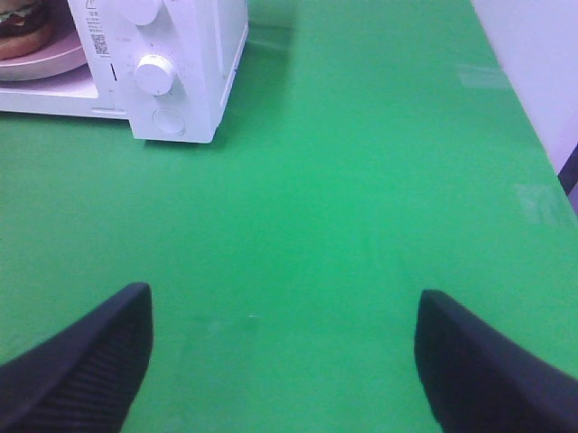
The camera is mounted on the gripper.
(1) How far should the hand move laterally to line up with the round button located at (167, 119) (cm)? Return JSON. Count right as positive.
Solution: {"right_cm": -12.4}
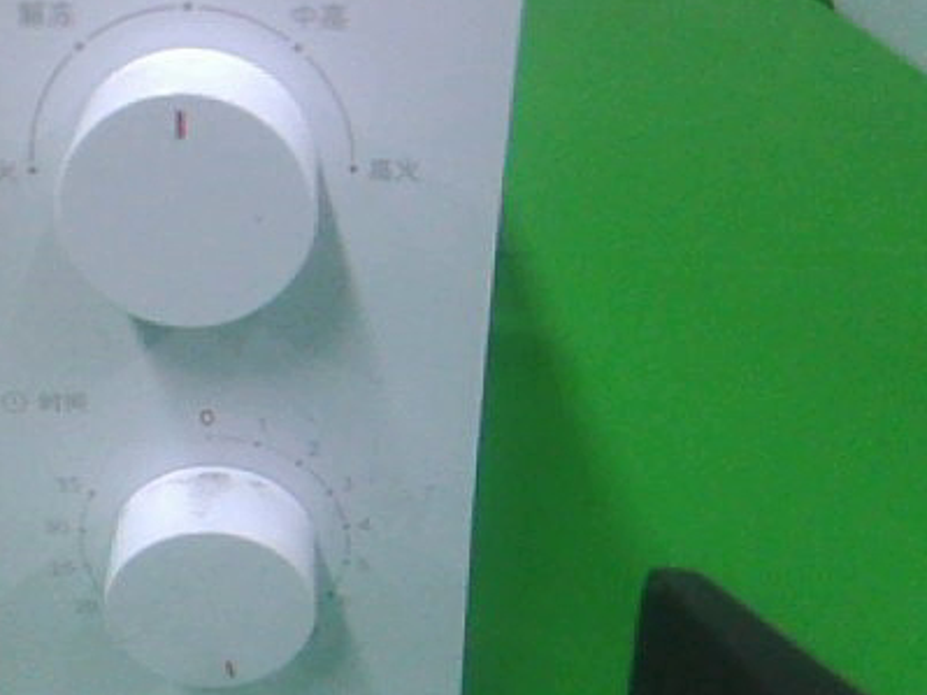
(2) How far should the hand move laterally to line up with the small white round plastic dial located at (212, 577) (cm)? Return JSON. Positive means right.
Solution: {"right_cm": -1.6}
